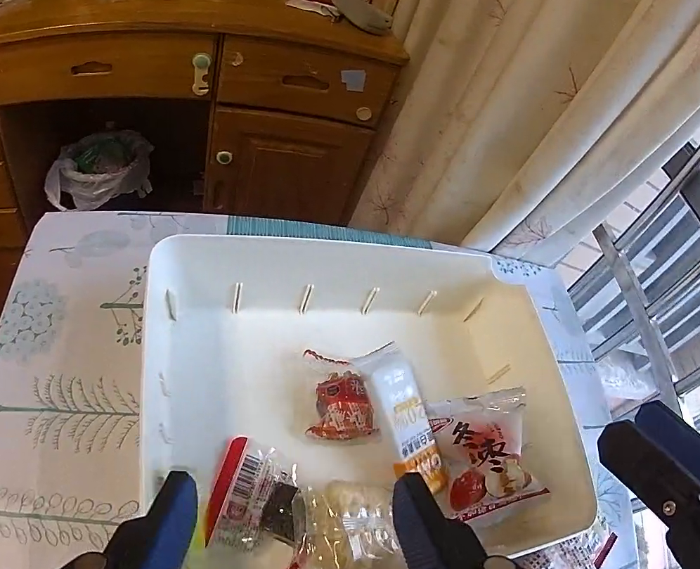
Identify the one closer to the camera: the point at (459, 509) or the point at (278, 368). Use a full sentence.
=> Between the point at (459, 509) and the point at (278, 368), the one closer to the camera is the point at (459, 509).
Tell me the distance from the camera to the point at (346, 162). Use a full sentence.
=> The distance from the camera to the point at (346, 162) is 93.2 cm.
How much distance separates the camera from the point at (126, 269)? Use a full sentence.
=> The camera is separated from the point at (126, 269) by 36.0 cm.
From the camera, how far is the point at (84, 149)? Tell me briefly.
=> The depth of the point at (84, 149) is 103.4 cm.
